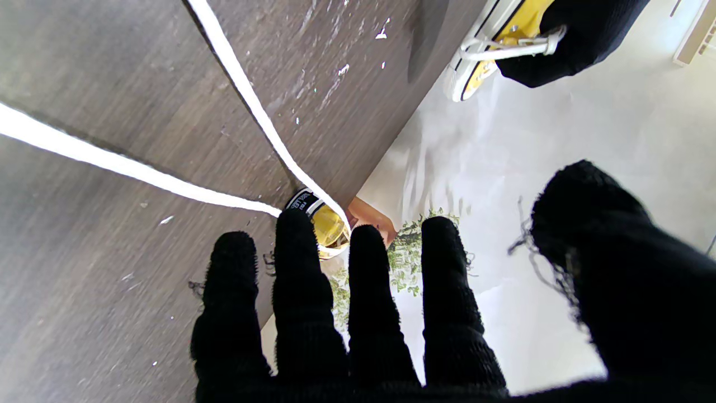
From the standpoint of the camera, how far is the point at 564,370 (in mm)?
529

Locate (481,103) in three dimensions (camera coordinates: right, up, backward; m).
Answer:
(0.259, 0.210, -0.623)

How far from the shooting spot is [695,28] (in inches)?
23.20

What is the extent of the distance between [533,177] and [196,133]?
1.962 ft

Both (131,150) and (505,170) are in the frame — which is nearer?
(131,150)

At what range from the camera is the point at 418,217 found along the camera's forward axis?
593 mm

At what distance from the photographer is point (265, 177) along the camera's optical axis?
0.278m

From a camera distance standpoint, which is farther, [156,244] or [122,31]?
[156,244]

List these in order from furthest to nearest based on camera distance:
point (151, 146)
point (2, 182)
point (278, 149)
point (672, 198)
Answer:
point (672, 198), point (278, 149), point (151, 146), point (2, 182)

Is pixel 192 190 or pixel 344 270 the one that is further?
pixel 344 270

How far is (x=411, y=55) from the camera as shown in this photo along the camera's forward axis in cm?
40.9

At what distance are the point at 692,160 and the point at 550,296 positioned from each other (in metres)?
0.359

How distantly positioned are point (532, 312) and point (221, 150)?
586 mm

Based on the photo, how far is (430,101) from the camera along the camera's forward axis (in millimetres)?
628

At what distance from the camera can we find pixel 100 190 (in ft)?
0.490

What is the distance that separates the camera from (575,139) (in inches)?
23.06

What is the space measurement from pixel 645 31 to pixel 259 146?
32.05 inches

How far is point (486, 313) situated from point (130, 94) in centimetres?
59.9

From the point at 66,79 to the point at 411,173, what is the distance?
541 mm

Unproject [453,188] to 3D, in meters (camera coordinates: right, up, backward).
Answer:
(0.192, 0.036, -0.597)

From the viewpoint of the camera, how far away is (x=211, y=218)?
245 mm

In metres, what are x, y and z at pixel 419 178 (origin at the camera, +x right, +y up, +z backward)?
(0.126, 0.056, -0.603)

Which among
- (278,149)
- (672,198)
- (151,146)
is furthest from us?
(672,198)
